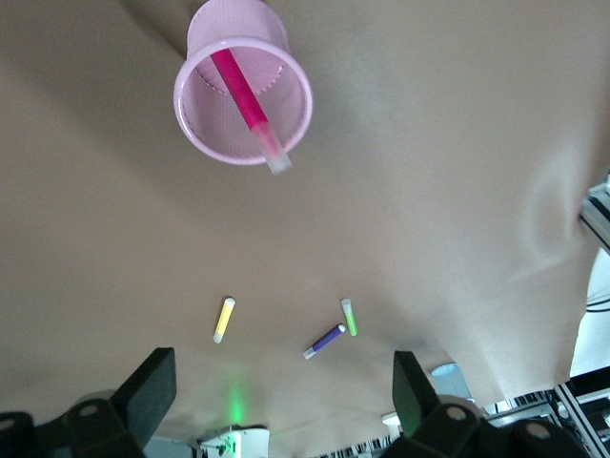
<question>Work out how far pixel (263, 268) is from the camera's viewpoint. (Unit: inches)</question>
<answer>The range from the camera to pixel (263, 268) is 21.2 in.</answer>
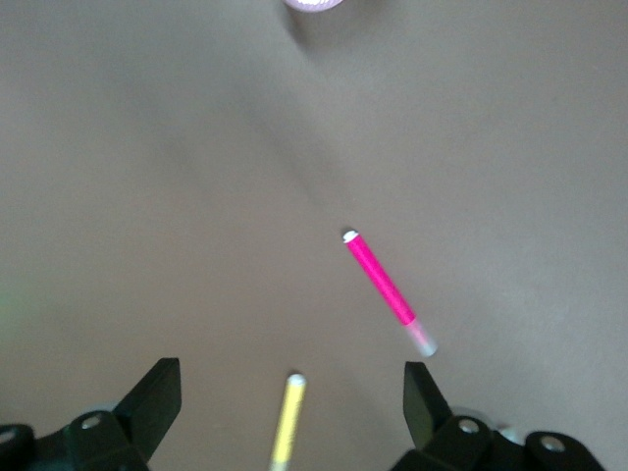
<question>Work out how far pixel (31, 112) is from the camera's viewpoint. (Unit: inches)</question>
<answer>The range from the camera to pixel (31, 112) is 15.2 in.</answer>
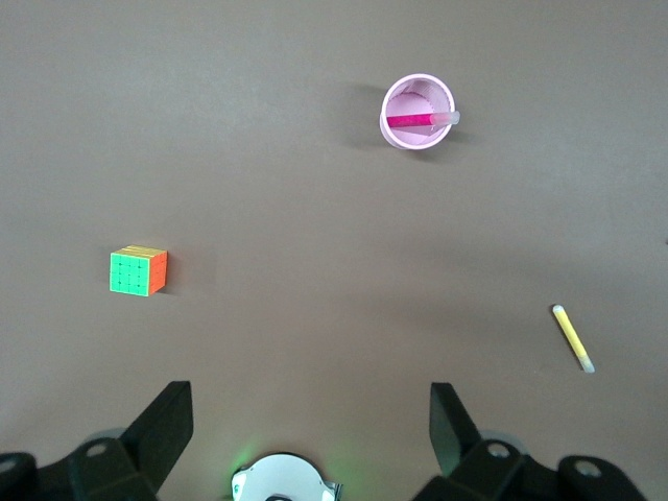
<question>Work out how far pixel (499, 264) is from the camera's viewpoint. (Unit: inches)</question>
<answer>The range from the camera to pixel (499, 264) is 25.0 in.</answer>
